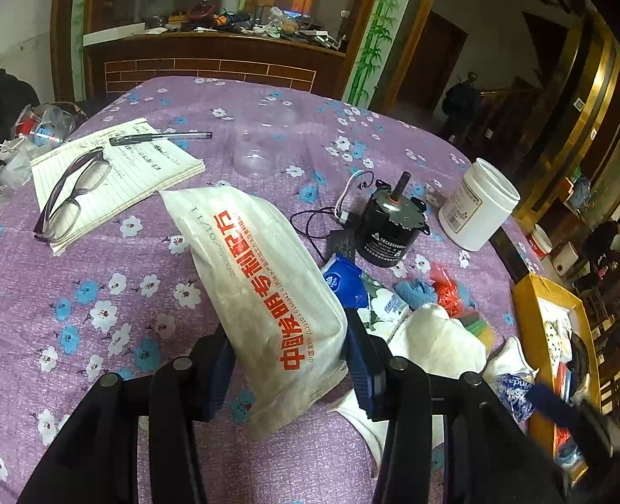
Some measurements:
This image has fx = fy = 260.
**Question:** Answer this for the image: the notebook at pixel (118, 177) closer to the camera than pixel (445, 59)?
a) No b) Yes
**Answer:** b

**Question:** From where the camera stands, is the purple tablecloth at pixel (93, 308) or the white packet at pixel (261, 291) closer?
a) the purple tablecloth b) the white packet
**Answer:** b

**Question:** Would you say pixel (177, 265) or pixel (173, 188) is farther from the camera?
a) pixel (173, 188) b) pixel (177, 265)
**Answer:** a

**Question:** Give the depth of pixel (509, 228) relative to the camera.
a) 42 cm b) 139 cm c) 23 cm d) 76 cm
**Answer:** a

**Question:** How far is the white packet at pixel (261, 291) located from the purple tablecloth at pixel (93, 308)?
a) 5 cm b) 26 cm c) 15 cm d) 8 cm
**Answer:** c

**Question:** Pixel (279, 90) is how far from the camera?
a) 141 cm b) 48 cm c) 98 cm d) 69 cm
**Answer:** b

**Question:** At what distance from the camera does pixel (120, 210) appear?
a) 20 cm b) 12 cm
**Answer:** a

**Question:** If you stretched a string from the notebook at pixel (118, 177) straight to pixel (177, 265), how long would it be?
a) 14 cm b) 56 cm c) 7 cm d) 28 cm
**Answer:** a

